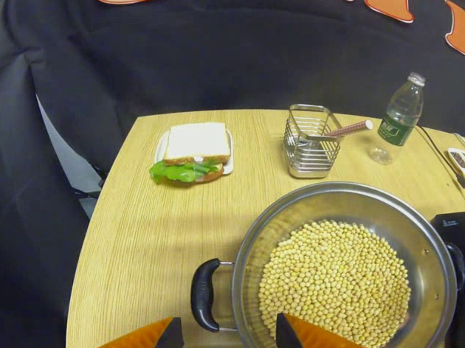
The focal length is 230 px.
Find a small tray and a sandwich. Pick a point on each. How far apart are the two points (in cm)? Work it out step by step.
Small tray: at (226, 166), depth ≈ 36.1 cm
Sandwich: at (197, 152), depth ≈ 33.0 cm
Gap in the image plane ≈ 4.6 cm
Depth gap = 36.1 − 33.0 = 3.1 cm
Straight-line distance = √(gap in the image plane² + depth gap²) = √(4.6² + 3.1²) = 5.5 cm
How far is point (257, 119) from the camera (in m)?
0.473
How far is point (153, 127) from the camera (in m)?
0.466
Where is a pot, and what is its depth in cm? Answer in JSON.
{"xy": [328, 200], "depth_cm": 27.1}
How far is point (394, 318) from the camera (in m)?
0.203
